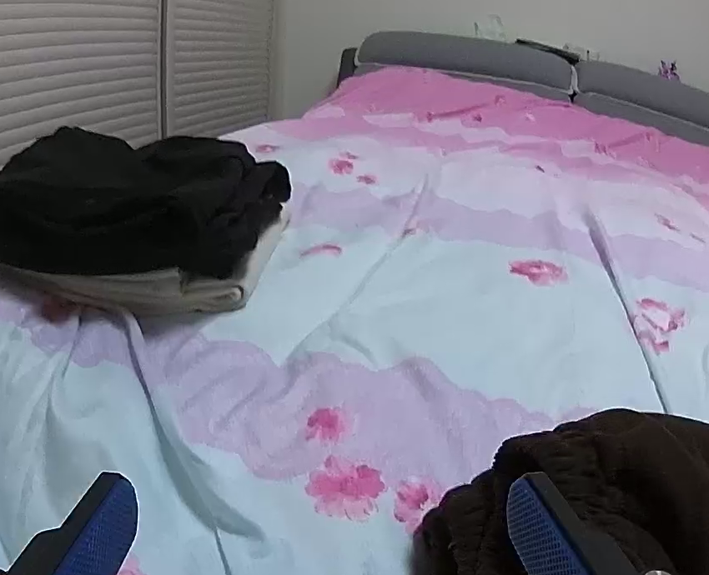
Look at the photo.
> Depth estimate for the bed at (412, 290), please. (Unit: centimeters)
The camera is 49.6 cm from the bed at (412, 290).
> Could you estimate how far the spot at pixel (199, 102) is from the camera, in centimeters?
I'd say 188.1 cm.
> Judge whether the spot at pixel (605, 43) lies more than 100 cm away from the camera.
yes
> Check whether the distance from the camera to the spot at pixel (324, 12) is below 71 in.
no
